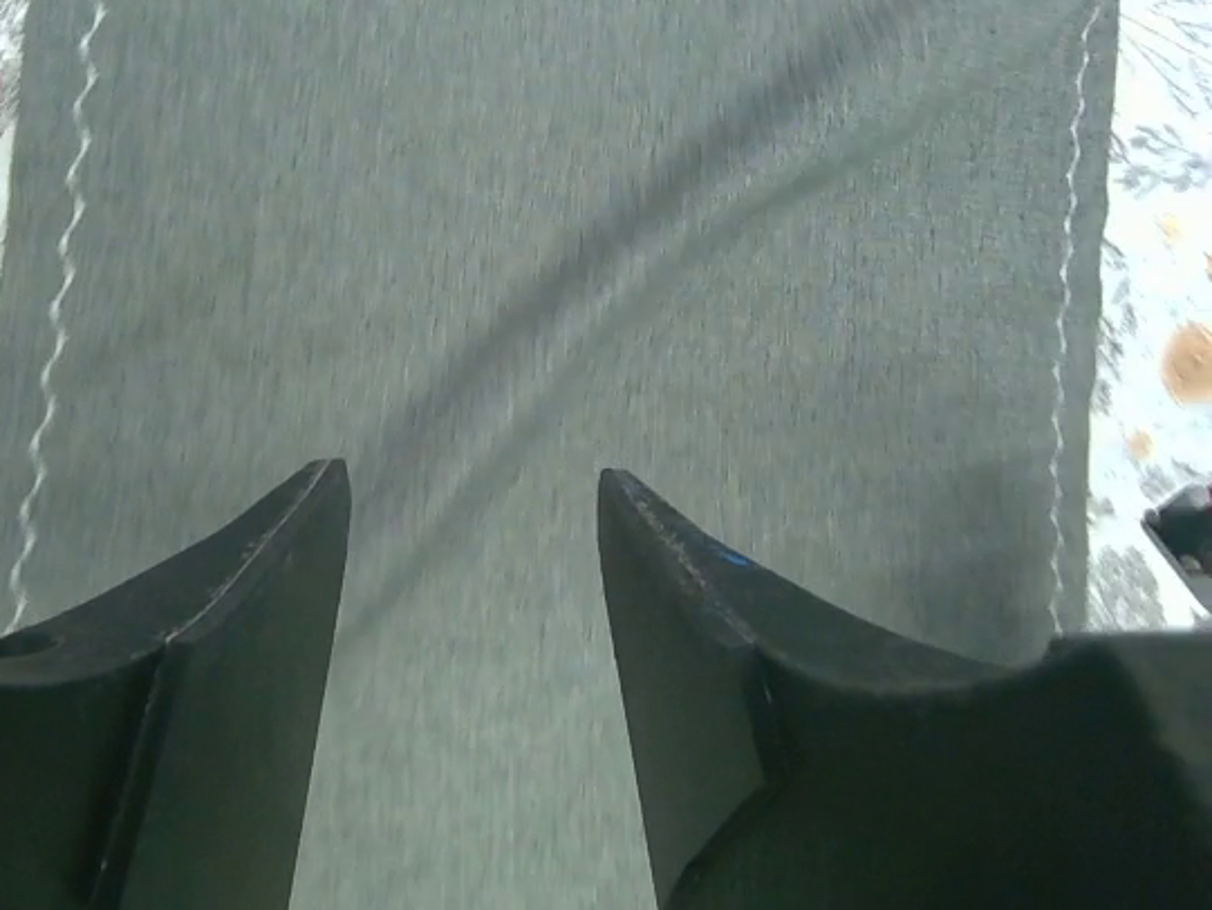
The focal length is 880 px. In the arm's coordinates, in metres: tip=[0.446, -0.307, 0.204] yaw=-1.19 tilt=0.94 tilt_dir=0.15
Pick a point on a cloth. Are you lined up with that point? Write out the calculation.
Cloth: pixel (498, 180)
Spot straight below the gripper: (326, 443)
Gap right in the picture ≈ 0.064 m
Gap up in the picture ≈ 0.100 m
Picture right, in the arm's axes = (cos(yaw), sin(yaw)) = (cos(-1.19), sin(-1.19)) = (0.372, -0.928)
Picture up, in the arm's axes = (-sin(yaw), cos(yaw)) = (0.928, 0.372)
Move = gap right × picture right + gap up × picture up = 0.064 × (0.372, -0.928) + 0.100 × (0.928, 0.372) = (0.117, -0.022) m
New position = tip + move = (0.446, -0.307) + (0.117, -0.022) = (0.563, -0.329) m
Distance to move = √(0.117² + (-0.022)²) = 0.119 m
Lined up (within 0.02 m)? 0.119 ≥ 0.02, so no
